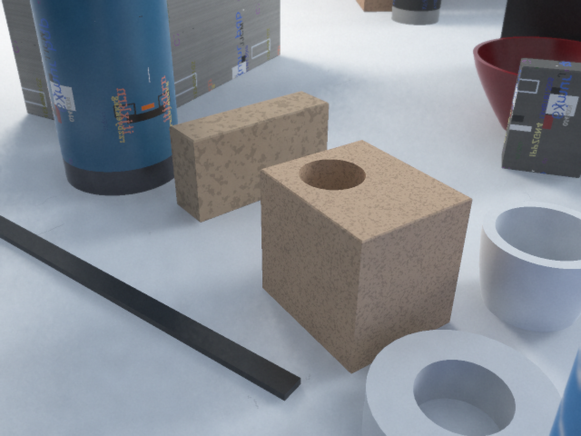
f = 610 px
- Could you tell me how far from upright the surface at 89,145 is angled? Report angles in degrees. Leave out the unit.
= 0
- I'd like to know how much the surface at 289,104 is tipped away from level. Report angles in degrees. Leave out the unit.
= 0
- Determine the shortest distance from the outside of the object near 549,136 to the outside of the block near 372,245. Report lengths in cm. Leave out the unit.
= 13
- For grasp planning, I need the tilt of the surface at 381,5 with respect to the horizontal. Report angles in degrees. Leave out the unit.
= 90
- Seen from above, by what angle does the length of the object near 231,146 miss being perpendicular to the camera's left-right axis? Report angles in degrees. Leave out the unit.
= 51
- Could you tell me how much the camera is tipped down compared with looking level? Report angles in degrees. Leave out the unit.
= 31
